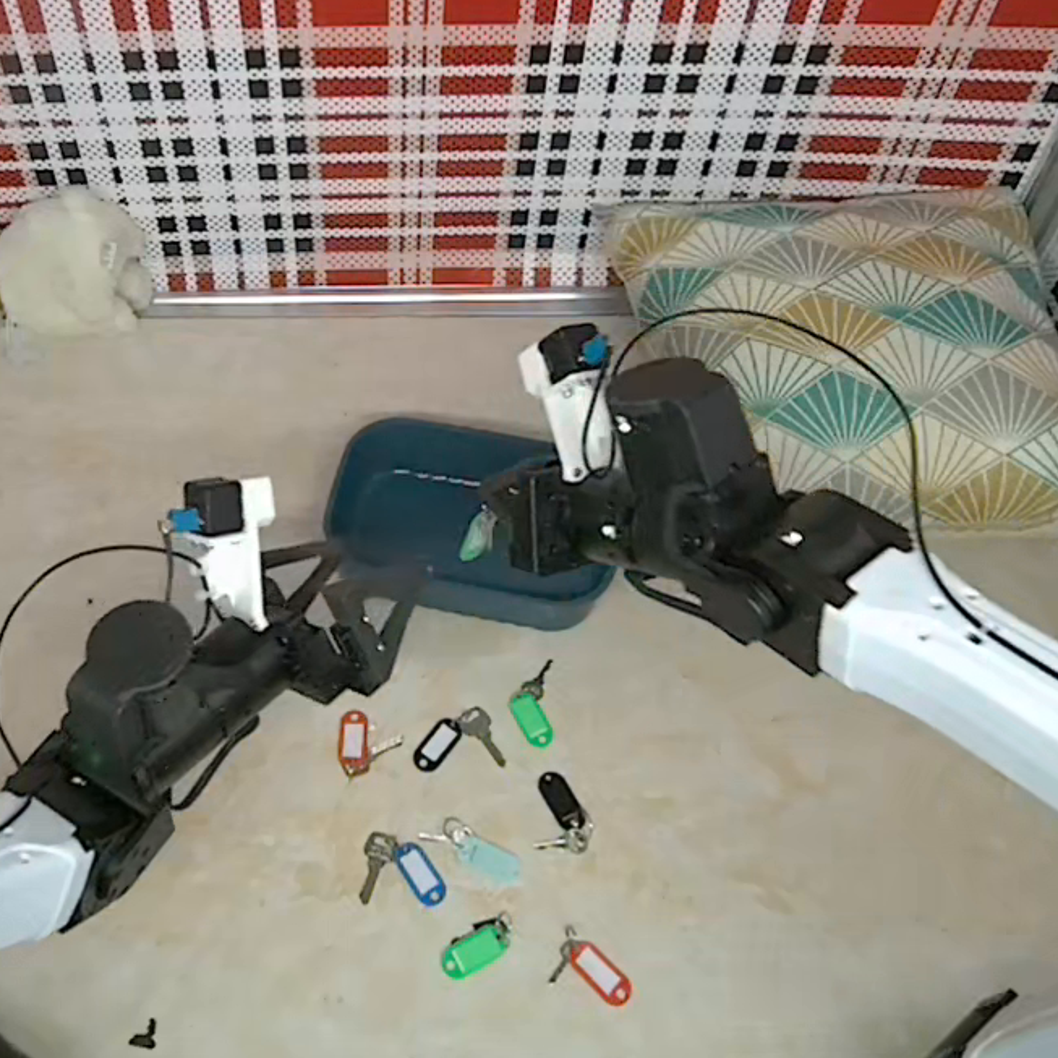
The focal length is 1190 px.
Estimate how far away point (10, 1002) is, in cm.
80.7
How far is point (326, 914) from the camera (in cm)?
85.5
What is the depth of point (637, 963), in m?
0.829
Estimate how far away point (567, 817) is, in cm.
89.2
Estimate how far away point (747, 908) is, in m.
0.859
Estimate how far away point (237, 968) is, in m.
0.829
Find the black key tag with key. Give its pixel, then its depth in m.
(553, 793), 0.902 m
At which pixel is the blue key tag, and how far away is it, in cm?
(425, 885), 86.1 cm
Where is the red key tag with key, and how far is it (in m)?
(592, 964), 0.820 m
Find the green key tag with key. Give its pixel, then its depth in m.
(525, 702), 0.951 m
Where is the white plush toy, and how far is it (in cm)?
(67, 260), 113.6 cm
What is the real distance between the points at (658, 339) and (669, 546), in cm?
47.0
